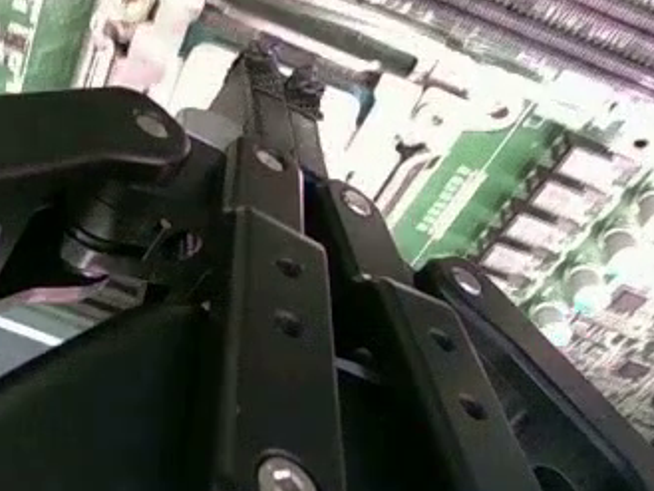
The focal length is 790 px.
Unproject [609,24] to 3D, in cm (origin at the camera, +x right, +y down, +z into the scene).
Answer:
(5.5, -4.3, 16.0)

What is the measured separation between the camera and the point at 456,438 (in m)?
0.082

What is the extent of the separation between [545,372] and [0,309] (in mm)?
72

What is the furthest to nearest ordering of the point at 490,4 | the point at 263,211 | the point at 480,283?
the point at 490,4 → the point at 480,283 → the point at 263,211

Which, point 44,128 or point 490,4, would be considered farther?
point 490,4

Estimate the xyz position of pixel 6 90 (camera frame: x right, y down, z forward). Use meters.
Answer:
(-0.078, -0.037, 0.181)

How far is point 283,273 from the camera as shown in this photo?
0.305ft

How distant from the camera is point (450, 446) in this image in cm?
8.1

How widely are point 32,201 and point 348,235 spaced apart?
0.046m

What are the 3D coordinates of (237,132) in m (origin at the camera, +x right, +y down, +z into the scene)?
(-0.015, -0.019, 0.131)

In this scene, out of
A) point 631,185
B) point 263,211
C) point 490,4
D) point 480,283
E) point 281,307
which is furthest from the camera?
point 631,185

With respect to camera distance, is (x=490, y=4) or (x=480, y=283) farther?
(x=490, y=4)

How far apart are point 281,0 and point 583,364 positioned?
0.134 m

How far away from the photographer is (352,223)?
122mm

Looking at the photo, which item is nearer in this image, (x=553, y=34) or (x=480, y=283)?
(x=480, y=283)

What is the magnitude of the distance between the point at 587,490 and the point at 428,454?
3.1 centimetres

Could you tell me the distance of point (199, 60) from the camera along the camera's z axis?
0.535ft

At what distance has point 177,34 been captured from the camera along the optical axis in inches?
6.29

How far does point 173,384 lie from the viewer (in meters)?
0.078

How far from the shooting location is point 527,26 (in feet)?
0.527

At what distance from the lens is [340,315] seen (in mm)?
108

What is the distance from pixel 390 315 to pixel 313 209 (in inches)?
1.25

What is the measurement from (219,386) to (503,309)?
2.48 inches
